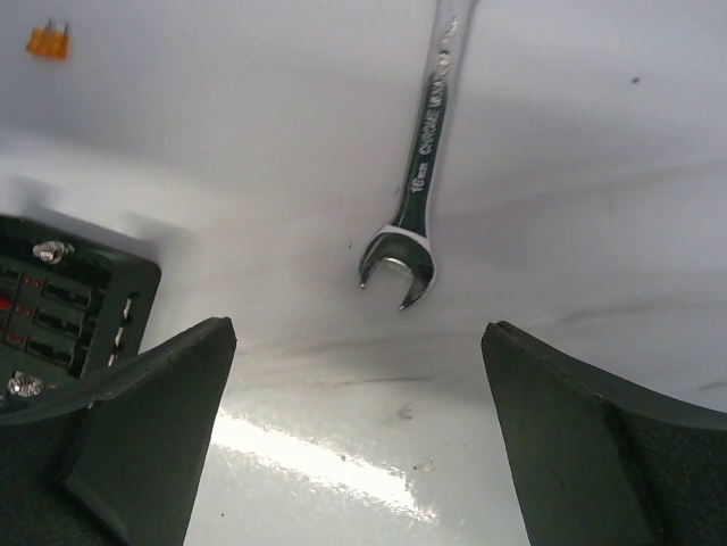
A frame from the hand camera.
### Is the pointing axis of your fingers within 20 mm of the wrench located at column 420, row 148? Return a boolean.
false

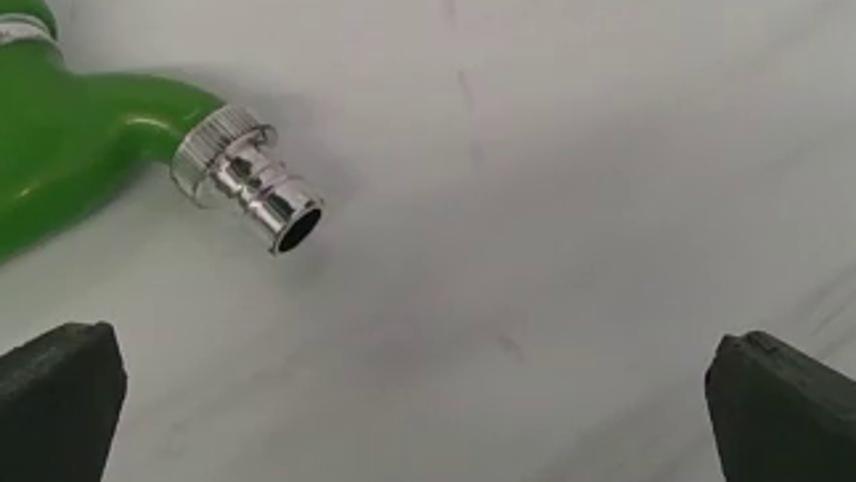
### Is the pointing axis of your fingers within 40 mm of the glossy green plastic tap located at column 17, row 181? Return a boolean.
false

